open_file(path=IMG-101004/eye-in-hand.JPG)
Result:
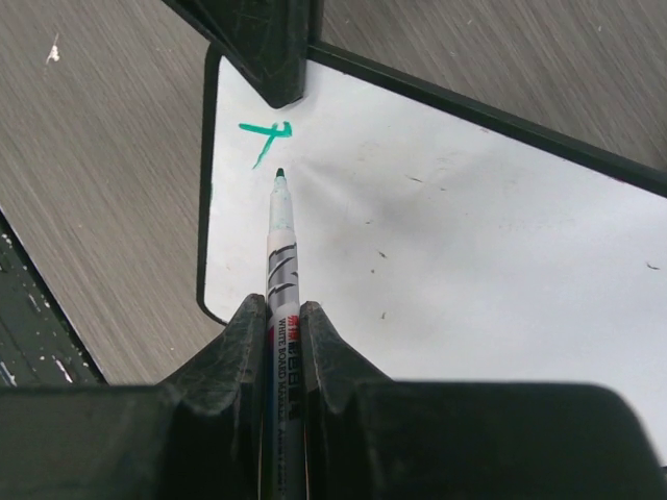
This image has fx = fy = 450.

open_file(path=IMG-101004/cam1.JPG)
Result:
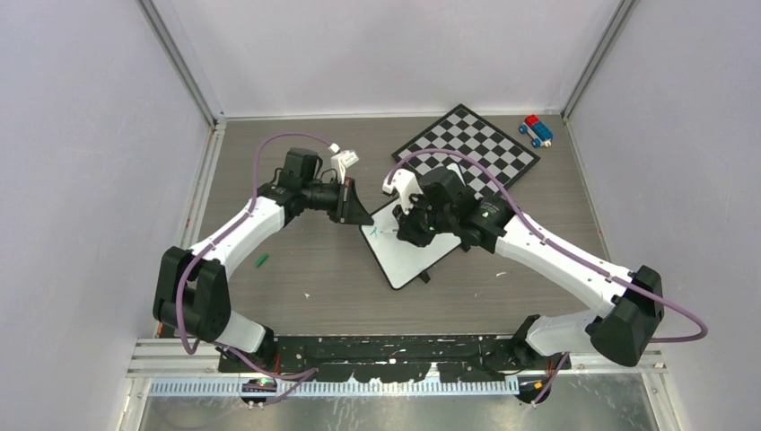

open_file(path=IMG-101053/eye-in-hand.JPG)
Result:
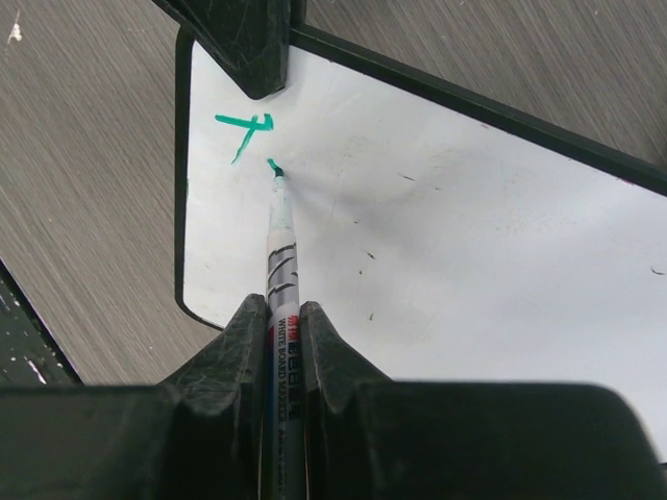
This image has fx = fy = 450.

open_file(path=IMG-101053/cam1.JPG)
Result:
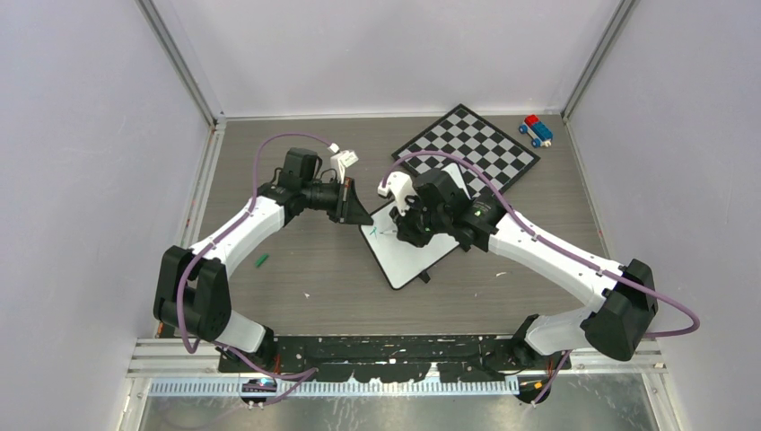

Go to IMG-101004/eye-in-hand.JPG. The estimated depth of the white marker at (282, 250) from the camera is 142 mm.
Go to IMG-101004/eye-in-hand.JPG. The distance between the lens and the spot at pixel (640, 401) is 231 mm.
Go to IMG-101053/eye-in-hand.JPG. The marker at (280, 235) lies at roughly 146 mm from the camera.
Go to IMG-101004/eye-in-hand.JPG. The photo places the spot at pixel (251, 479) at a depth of 84 mm.
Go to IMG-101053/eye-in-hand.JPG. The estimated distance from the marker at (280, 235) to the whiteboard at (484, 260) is 87 mm.
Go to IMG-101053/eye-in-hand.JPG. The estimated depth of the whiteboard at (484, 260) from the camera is 185 mm.
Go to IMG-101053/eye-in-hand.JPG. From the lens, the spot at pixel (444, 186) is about 163 mm away.
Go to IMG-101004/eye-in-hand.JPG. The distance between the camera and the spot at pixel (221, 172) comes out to 208 mm.
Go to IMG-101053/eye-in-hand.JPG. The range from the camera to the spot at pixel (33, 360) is 307 mm.
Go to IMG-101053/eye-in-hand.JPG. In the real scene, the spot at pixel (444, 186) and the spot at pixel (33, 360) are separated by 312 mm, point to point.
